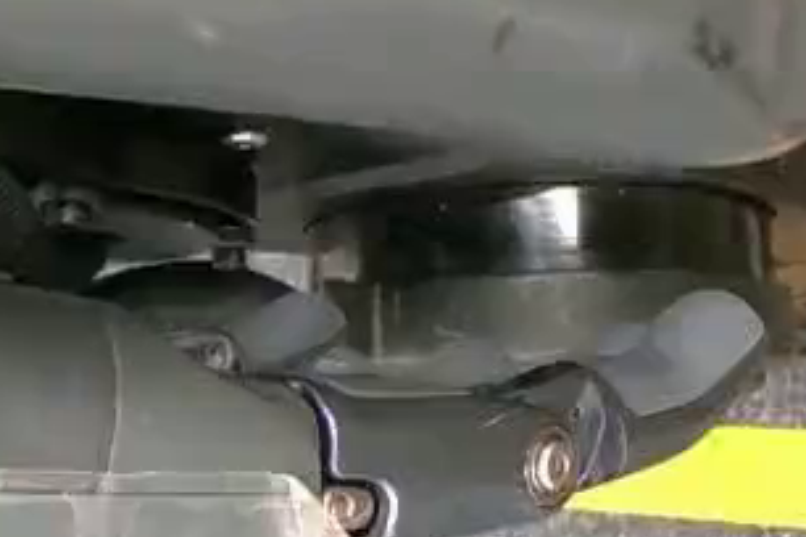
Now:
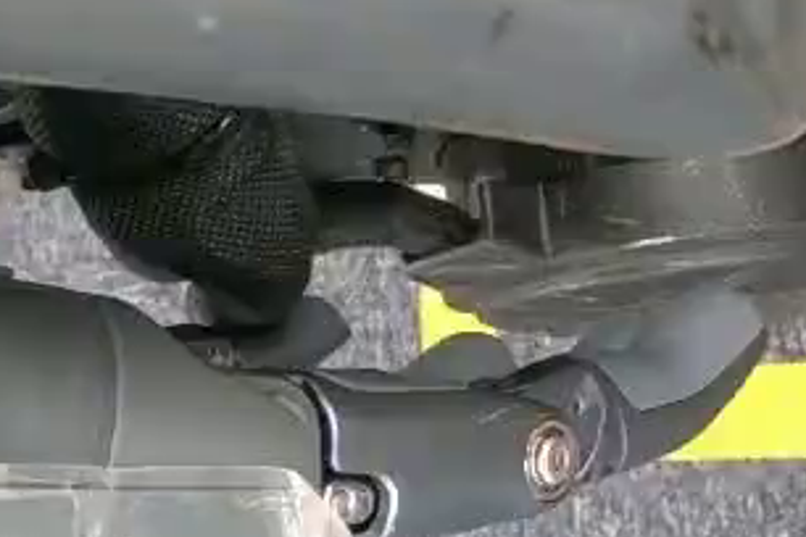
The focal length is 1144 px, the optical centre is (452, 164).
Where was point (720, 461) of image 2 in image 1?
[634, 516]
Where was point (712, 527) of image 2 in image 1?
out of view
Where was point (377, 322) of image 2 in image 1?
hidden
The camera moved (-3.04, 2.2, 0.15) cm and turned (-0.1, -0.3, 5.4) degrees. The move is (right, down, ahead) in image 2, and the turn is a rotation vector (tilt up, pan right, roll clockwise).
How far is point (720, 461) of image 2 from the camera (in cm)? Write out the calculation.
Match in image 1: (634, 516)
Lens distortion: small
Corrected for the turn = (634, 516) rotated by (0.1, 0.3, -5.4) degrees = (672, 495)
Disparity in x = 672 − 720 = -48 px
Pixels from centre = 672 − 452 = 220 px
Depth = (focal length × move right − pixels from centre × move ahead) / disparity = (1144 × (-3.04) − 220 × 0.15) / (-48) = (-3477.76 − 33) / (-48) = -3510.76 / (-48) = 73.1 cm
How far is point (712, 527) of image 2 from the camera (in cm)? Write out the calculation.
Match in image 1: out of view, so can't triangulate
Depth by eye ≈ 73.8 cm
